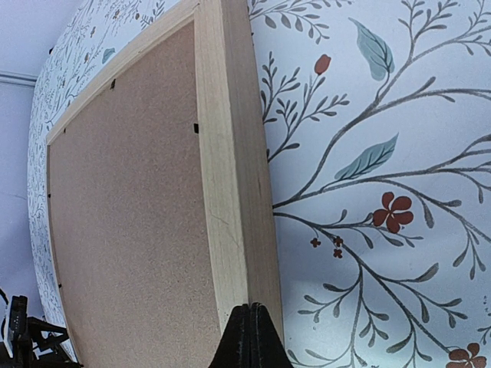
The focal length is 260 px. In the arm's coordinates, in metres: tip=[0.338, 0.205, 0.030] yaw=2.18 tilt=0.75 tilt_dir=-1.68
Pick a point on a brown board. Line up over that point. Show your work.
Brown board: at (128, 224)
Going straight down, the gripper lands at: (278, 297)
Offset right in the image ≈ -0.105 m
Offset up in the image ≈ 0.028 m
Image right, in the arm's axes = (cos(yaw), sin(yaw)) = (cos(2.18), sin(2.18)) = (-0.572, 0.820)
Image up, in the arm's axes = (-sin(yaw), cos(yaw)) = (-0.820, -0.572)
Move = offset right × image right + offset up × image up = -0.105 × (-0.572, 0.820) + 0.028 × (-0.820, -0.572) = (0.037, -0.102) m
Target = tip + move = (0.338, 0.205) + (0.037, -0.102) = (0.375, 0.103) m
Length of the move = √(0.037² + (-0.102)²) = 0.109 m
Lined up already (within 0.02 m)? 0.109 ≥ 0.02, so no
